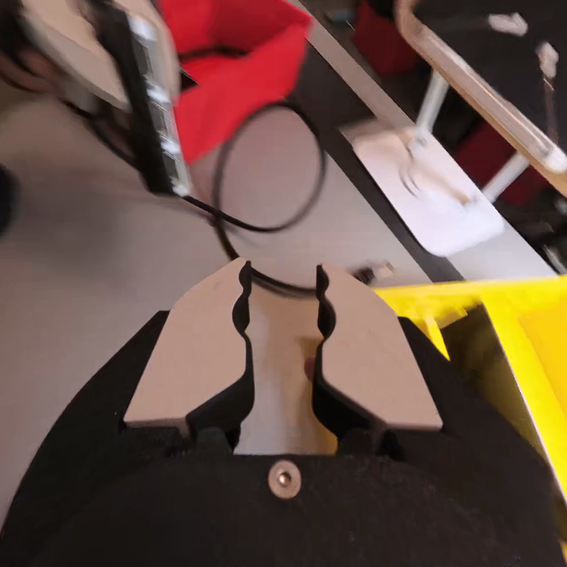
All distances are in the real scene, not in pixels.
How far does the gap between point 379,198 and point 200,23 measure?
0.433m

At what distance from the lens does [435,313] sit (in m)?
0.301

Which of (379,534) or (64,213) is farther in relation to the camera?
(64,213)

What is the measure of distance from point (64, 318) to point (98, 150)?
0.782ft

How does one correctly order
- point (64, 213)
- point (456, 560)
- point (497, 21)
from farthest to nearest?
1. point (64, 213)
2. point (497, 21)
3. point (456, 560)

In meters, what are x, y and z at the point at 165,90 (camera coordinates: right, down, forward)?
(-0.066, -0.109, 0.158)

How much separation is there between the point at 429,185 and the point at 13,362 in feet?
1.844

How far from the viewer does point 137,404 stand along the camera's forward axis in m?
0.065

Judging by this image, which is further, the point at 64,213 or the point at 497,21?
the point at 64,213

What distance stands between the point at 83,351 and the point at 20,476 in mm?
106

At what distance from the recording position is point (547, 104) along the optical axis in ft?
0.860

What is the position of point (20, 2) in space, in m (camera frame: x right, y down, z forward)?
(-0.130, -0.139, 0.139)

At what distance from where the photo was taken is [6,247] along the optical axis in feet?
1.037

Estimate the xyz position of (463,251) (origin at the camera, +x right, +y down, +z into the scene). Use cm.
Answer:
(26.2, -4.8, 41.0)

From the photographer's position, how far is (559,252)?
55.30 inches

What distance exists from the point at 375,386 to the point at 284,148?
0.440 m

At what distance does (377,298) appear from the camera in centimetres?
10.2

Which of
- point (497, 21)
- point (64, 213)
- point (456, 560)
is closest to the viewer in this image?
point (456, 560)

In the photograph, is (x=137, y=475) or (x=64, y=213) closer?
(x=137, y=475)

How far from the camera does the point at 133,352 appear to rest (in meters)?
0.078

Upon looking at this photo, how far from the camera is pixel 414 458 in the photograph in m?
0.057

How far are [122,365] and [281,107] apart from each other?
51.7cm

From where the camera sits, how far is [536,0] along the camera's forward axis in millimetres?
253
